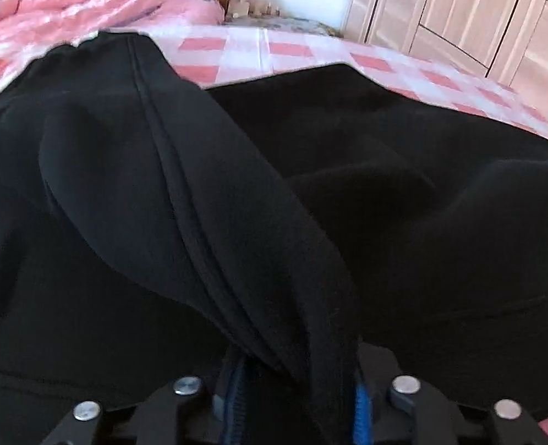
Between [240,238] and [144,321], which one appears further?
[144,321]

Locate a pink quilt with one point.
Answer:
[42, 13]

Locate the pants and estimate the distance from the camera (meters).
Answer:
(409,219), 0.179 meters

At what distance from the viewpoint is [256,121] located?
229 millimetres

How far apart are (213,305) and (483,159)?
236mm

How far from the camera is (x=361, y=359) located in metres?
0.090

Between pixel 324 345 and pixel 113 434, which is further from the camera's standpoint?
pixel 324 345

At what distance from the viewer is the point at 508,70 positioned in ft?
1.845

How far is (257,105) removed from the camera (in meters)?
0.234

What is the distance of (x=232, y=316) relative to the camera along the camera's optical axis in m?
0.099

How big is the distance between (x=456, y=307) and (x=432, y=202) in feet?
0.229

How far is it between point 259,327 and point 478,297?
12.4cm

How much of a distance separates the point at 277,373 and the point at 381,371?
0.031 m

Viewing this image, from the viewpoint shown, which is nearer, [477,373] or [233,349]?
[233,349]

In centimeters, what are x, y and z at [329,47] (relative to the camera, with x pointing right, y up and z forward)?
(7.5, 24.8, 43.0)

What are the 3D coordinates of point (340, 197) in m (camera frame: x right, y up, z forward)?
(0.034, 0.013, 0.172)

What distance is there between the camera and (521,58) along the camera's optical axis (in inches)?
20.28

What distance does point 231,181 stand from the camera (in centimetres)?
11.6

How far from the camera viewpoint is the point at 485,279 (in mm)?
158
